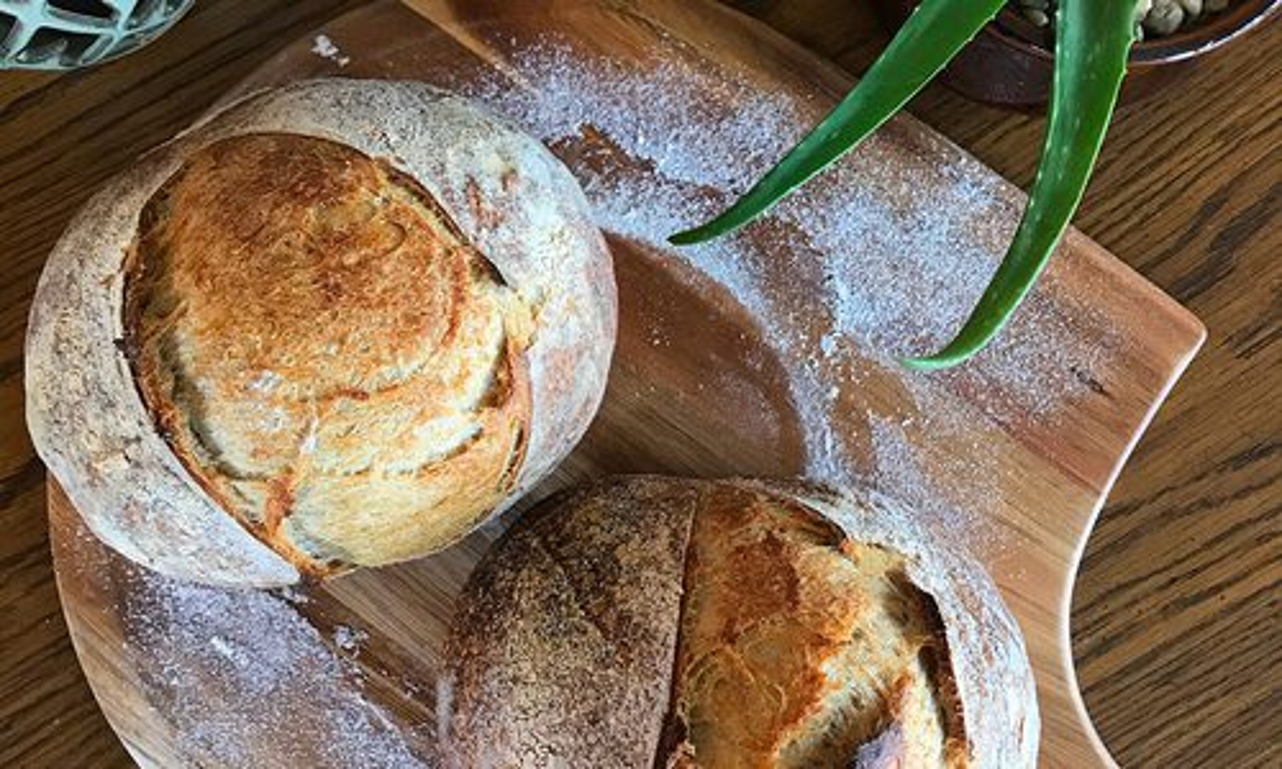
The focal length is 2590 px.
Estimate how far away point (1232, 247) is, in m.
1.08
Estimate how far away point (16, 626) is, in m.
1.05
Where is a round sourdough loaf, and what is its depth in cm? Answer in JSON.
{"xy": [319, 337], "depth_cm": 89.6}
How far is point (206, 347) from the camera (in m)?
0.90
